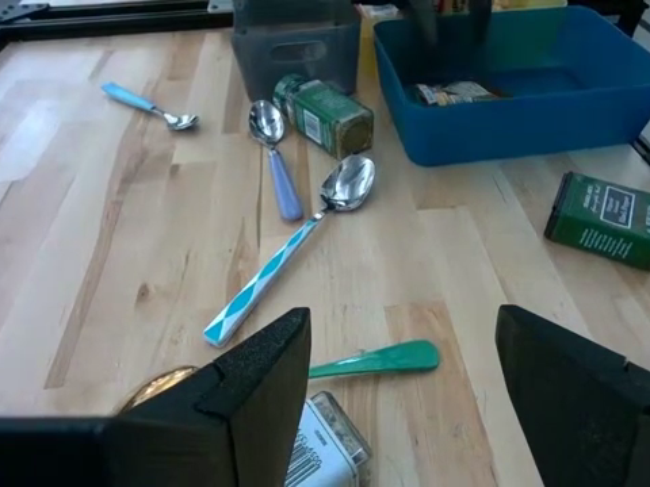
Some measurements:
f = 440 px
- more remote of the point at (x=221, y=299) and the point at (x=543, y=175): the point at (x=543, y=175)
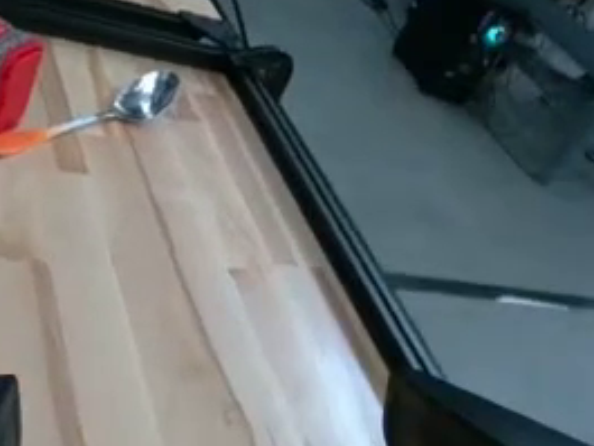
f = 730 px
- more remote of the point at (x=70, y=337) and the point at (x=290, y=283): the point at (x=290, y=283)
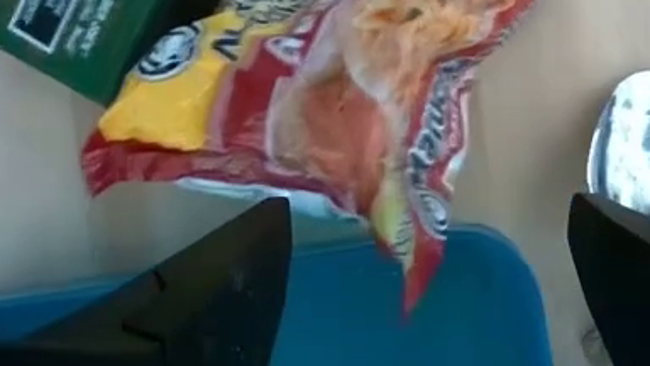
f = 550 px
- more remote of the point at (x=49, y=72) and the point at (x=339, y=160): the point at (x=49, y=72)
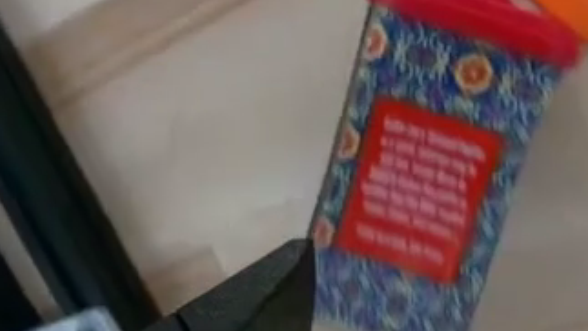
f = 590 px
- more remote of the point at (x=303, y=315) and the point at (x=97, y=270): the point at (x=97, y=270)
